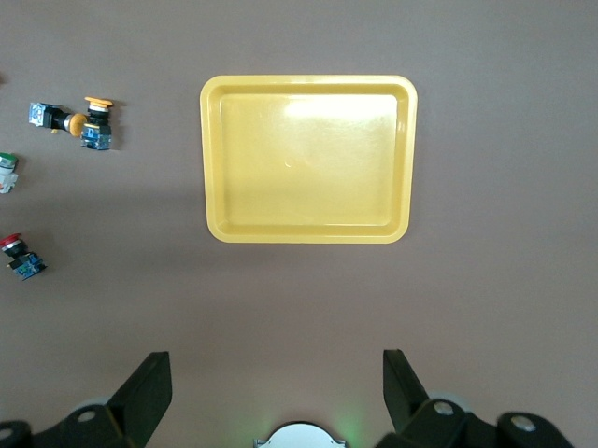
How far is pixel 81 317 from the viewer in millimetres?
680

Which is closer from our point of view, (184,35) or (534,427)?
(534,427)

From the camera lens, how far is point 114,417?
109 mm

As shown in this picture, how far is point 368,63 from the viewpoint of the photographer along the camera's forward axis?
0.562 metres

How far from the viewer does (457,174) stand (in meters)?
0.595

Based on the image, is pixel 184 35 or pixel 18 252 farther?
pixel 18 252

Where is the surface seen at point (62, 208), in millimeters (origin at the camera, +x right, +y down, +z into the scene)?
(-423, -30, 633)

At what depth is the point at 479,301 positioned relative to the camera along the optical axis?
0.645 metres

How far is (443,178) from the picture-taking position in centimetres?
59.8

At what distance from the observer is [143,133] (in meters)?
0.599

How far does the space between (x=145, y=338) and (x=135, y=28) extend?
0.540 m

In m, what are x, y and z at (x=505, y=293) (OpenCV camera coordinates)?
(0.365, 0.121, 0.640)

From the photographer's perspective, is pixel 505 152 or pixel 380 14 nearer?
pixel 380 14

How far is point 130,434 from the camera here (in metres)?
0.114

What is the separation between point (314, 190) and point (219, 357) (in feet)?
1.200

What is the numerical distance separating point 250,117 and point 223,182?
4.62 inches

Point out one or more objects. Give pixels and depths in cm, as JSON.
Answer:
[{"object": "yellow tray", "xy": [307, 230], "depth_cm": 61.6}]

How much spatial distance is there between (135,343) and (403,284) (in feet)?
1.690
